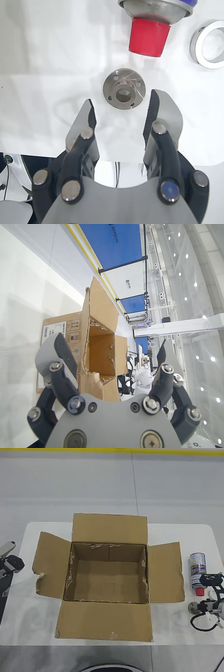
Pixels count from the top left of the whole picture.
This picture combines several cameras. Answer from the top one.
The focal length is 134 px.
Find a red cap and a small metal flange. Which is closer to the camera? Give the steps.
Red cap: at (149, 36), depth ≈ 11.2 cm
Small metal flange: at (124, 89), depth ≈ 17.7 cm
Depths: 11.2 < 17.7
Closer: red cap
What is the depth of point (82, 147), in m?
0.079
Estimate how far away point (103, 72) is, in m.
0.180
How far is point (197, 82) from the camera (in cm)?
17.6
